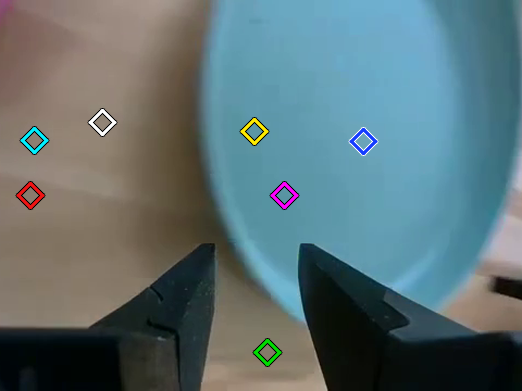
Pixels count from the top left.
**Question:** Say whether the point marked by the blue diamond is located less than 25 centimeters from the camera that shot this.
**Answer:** yes

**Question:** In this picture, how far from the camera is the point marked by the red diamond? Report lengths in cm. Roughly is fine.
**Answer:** 9 centimeters

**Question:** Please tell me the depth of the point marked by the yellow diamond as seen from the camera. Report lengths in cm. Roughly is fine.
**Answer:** 13 centimeters

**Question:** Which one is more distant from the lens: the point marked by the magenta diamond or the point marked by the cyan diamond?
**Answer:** the point marked by the magenta diamond

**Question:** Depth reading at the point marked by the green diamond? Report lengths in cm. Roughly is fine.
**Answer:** 15 centimeters

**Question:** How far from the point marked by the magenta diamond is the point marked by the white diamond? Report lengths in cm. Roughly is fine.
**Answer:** 7 centimeters

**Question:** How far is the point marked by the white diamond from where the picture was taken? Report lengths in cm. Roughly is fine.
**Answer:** 10 centimeters

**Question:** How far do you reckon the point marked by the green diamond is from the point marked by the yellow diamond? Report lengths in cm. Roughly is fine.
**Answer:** 9 centimeters

